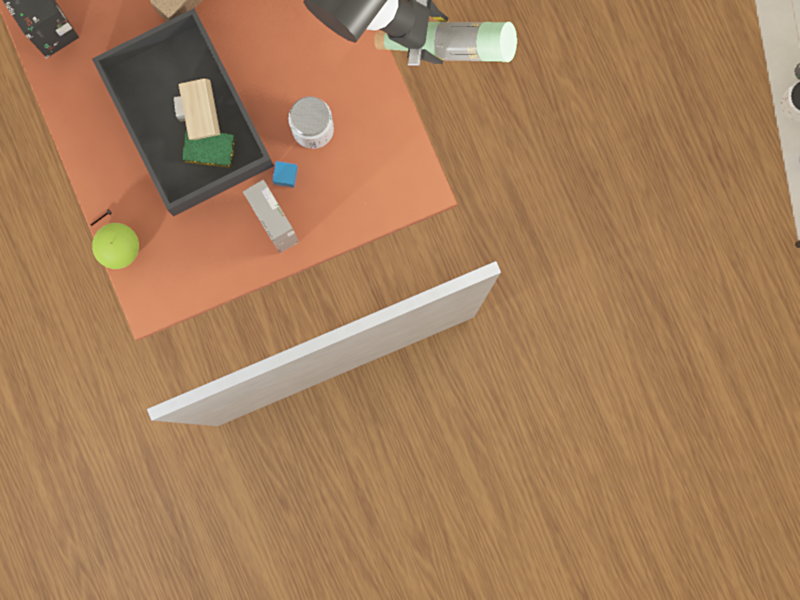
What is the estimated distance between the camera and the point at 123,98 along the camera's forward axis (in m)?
2.80

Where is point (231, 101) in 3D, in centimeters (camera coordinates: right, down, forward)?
(-30.1, -35.5, 280.0)

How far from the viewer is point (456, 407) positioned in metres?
3.59

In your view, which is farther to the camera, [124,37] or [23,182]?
[23,182]

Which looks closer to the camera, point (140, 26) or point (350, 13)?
point (350, 13)

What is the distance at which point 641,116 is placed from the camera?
11.981ft

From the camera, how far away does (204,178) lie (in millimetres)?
2787

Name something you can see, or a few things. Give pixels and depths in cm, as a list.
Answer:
- block (199, 109): 271.8 cm

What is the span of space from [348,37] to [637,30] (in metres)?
1.58

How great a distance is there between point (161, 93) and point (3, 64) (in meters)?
1.01

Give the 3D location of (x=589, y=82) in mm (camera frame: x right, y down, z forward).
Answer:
(443, -508, 3659)

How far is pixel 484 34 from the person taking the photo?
95.34 inches

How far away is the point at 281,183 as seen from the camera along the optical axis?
2761 millimetres

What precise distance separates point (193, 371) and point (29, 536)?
0.53 metres

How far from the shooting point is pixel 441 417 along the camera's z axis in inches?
141.27

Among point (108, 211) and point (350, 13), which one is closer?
point (350, 13)

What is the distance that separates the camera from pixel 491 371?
3.60 metres

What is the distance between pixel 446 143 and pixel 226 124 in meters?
0.95
